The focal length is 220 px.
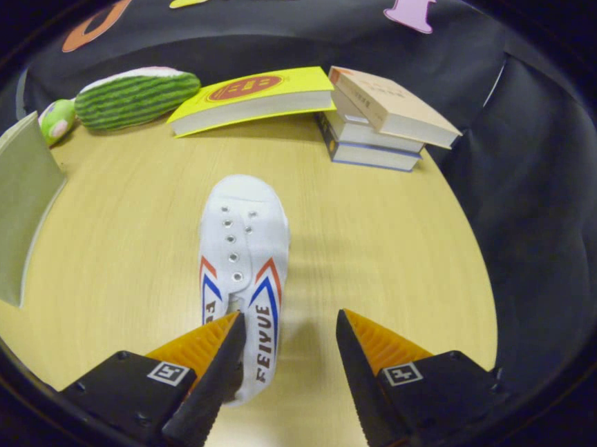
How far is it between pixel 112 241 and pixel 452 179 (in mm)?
956

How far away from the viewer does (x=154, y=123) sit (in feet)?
1.108

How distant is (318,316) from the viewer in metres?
0.188

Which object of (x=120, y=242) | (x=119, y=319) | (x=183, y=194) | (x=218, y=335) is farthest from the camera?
(x=183, y=194)

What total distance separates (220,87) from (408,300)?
497 mm

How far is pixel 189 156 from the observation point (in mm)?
286

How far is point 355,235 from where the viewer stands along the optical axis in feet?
0.825

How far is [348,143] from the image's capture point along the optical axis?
0.293 meters

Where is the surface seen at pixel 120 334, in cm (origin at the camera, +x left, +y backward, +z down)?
(16.5, -12.8, 12.0)

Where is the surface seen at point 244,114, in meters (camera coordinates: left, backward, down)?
(0.079, -0.285, -0.185)

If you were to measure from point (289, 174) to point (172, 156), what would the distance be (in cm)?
18.3

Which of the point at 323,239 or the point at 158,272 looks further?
the point at 323,239

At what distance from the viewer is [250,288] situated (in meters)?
0.162

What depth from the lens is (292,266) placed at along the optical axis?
0.214 meters

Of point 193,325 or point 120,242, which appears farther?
point 120,242

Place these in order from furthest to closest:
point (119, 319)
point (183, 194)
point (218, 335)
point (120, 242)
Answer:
point (183, 194)
point (120, 242)
point (119, 319)
point (218, 335)

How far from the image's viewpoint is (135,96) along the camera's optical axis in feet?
0.791

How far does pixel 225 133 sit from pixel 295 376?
396mm

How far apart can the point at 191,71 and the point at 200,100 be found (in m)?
0.287

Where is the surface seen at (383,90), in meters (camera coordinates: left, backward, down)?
(-0.149, -0.296, -0.266)

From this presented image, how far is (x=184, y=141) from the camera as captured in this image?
12.07 inches

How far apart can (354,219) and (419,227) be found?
103 mm

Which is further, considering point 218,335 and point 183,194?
point 183,194
